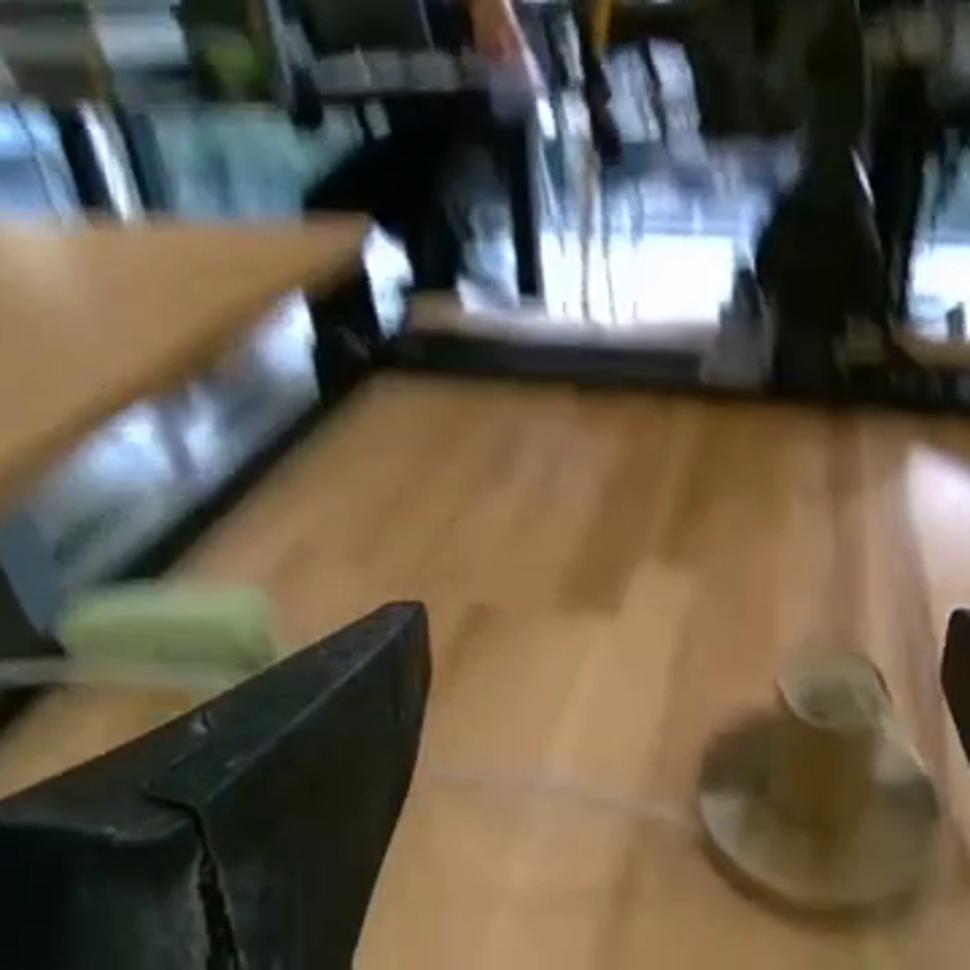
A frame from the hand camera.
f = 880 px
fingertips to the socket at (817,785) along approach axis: 0.181 metres
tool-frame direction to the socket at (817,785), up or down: Down
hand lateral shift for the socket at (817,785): Right: 0.078 metres
